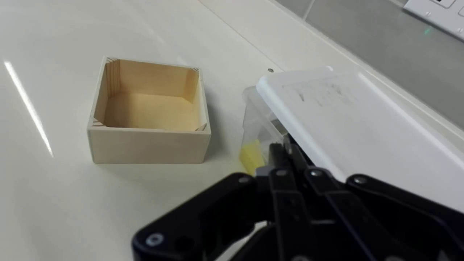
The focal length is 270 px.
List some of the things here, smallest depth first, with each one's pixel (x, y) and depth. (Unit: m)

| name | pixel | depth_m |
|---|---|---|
| white plastic lid | [345, 124] | 0.300 |
| clear plastic container | [262, 128] | 0.305 |
| yellow sponge | [250, 156] | 0.340 |
| wooden box | [141, 112] | 0.381 |

